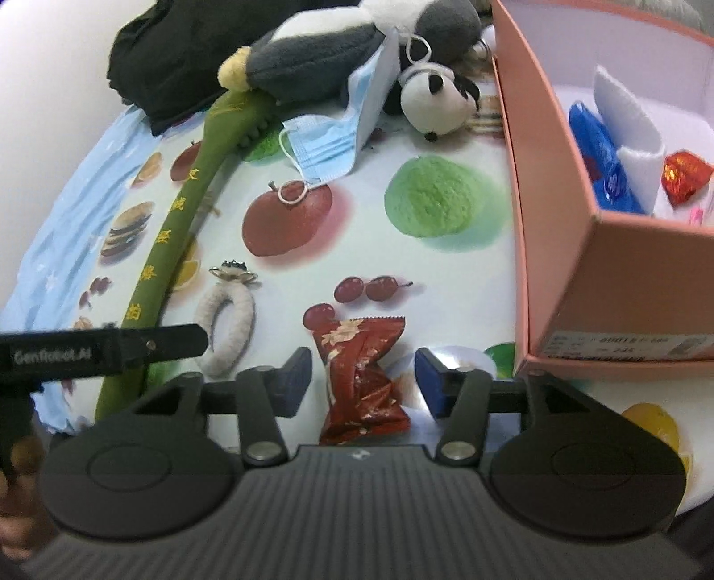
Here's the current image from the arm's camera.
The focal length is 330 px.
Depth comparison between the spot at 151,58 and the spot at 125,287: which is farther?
spot at 151,58
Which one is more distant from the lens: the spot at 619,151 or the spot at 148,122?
spot at 148,122
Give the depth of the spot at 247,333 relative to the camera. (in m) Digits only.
0.216
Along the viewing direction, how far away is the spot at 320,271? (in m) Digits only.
0.231
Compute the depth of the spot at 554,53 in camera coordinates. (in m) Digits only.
0.261
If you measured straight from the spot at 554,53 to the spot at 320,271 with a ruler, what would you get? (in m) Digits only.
0.347
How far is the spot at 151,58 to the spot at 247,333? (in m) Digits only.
0.569
